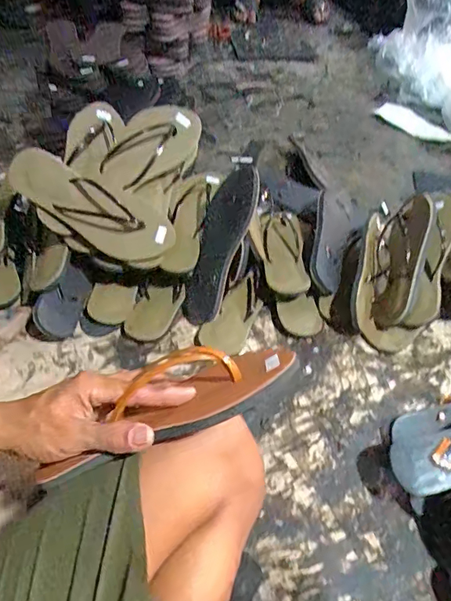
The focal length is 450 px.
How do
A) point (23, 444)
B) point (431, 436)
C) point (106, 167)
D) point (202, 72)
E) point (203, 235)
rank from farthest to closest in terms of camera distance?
point (202, 72) > point (203, 235) > point (106, 167) > point (431, 436) > point (23, 444)

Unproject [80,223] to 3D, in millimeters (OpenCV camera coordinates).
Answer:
(-212, -112, 657)

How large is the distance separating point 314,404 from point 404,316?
0.20 metres

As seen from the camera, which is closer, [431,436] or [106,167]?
[431,436]

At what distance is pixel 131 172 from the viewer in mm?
679

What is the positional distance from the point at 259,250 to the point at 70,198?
0.996 feet

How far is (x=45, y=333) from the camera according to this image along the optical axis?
2.385 feet

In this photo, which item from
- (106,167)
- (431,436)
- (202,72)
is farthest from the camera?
(202,72)

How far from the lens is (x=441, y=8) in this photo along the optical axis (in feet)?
4.33

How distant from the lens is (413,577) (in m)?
0.51

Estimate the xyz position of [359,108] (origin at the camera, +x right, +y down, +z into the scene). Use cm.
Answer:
(43.6, -62.4, 146.4)

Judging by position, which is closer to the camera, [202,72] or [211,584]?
[211,584]

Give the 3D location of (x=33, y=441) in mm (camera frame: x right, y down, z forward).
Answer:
(-153, 113, 359)

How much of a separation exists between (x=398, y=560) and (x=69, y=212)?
24.14 inches

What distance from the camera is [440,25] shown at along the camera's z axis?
1.35 meters

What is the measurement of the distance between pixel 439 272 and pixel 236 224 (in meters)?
0.33

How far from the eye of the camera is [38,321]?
726 mm

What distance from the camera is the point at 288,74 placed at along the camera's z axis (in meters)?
1.48

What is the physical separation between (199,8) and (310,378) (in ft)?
4.02

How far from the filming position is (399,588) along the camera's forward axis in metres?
0.51

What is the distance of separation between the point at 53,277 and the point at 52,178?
0.15m

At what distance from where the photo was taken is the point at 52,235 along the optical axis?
69.1 centimetres
